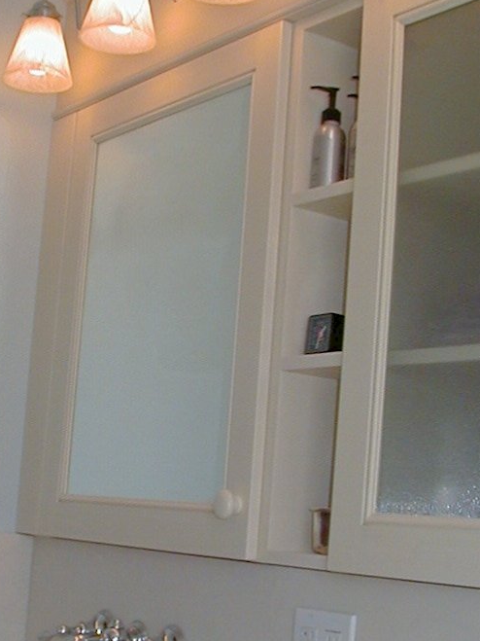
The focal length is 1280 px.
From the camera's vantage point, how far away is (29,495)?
2675 mm

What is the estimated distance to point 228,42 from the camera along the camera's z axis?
2242 millimetres

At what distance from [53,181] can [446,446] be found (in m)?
1.41

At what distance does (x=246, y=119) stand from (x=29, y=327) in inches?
33.3

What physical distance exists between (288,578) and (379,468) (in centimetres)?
38

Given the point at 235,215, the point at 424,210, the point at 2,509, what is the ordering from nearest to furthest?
the point at 424,210
the point at 235,215
the point at 2,509

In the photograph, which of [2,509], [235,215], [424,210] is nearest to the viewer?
[424,210]

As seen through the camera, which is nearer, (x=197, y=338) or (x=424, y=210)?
(x=424, y=210)

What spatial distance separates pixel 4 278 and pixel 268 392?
3.09 feet

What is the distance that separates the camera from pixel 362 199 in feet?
6.05

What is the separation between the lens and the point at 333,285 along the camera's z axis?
207 centimetres

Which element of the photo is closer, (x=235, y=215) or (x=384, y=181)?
(x=384, y=181)

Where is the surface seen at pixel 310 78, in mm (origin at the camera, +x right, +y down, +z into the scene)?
(114, -395, 2106)

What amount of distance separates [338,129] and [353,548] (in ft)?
2.21

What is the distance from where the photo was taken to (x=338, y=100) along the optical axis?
2143 mm

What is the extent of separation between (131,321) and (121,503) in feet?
1.15

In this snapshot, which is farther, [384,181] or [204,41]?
[204,41]

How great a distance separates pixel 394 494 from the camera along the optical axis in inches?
68.0

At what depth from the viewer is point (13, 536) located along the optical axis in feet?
8.88

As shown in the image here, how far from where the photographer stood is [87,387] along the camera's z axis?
2532 millimetres

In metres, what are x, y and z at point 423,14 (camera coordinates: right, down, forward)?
(0.25, -0.43, 1.81)

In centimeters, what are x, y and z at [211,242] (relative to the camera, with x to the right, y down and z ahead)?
(-5, -13, 222)

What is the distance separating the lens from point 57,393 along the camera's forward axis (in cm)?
260
